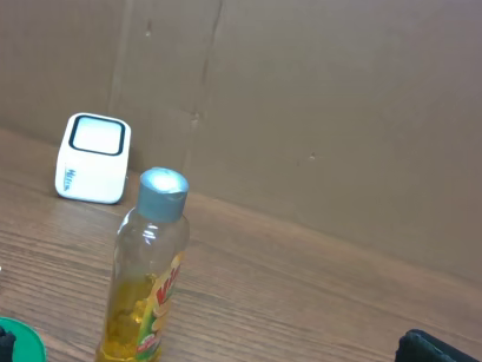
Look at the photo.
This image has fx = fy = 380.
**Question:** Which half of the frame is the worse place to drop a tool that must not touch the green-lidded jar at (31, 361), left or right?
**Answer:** left

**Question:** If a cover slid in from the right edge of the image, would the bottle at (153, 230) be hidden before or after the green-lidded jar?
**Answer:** before

